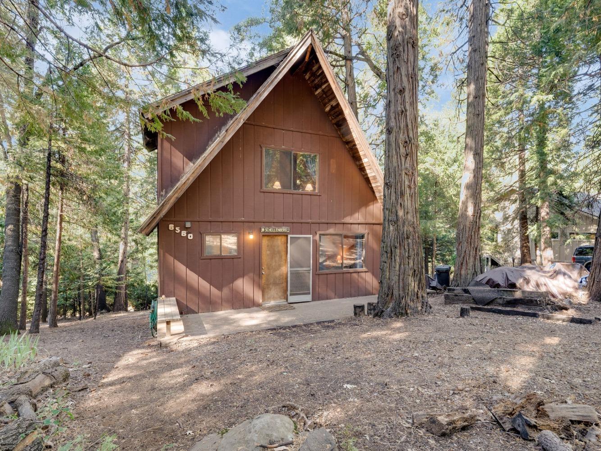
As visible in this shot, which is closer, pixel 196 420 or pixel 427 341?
pixel 196 420

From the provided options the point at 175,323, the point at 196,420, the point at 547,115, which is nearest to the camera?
the point at 196,420

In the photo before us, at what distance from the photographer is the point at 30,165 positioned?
7.16 m

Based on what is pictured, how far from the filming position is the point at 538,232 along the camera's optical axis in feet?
43.2

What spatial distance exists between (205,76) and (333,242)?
18.7 feet

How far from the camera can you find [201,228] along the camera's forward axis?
740cm

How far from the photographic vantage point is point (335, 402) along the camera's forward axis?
2.94 metres

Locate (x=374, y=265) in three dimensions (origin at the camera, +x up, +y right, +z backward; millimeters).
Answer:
(-1226, 2284, -9687)

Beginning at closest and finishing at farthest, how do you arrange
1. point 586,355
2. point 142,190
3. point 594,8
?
point 586,355
point 594,8
point 142,190

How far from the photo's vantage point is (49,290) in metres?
12.5

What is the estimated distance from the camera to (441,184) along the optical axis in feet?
50.2

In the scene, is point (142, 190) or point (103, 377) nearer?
point (103, 377)

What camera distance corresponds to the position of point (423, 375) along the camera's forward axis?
3380 mm

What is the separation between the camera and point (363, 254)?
958cm

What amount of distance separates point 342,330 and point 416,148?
3712 mm

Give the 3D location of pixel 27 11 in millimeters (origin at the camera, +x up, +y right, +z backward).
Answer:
(3224, -4130, -4635)

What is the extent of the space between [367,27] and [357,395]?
38.8 feet

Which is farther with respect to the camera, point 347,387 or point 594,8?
point 594,8

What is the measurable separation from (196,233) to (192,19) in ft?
14.9

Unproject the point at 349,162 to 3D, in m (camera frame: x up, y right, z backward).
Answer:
(1.87, 1.47, -9.36)

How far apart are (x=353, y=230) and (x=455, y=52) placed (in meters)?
7.06

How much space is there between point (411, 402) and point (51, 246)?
13.3 m

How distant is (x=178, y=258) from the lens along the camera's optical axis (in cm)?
715
